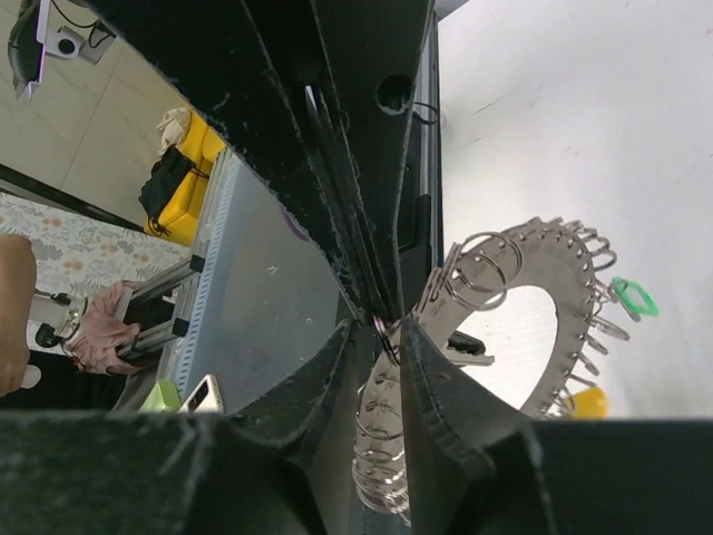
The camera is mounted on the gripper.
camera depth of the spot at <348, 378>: 11 centimeters
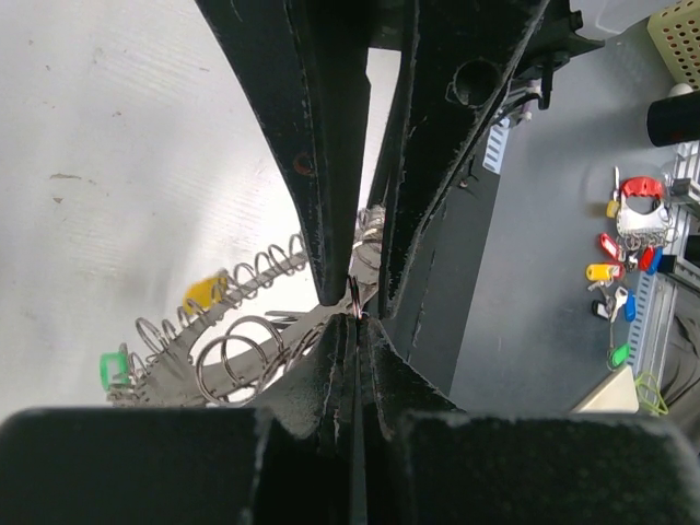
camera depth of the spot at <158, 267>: 35 centimeters
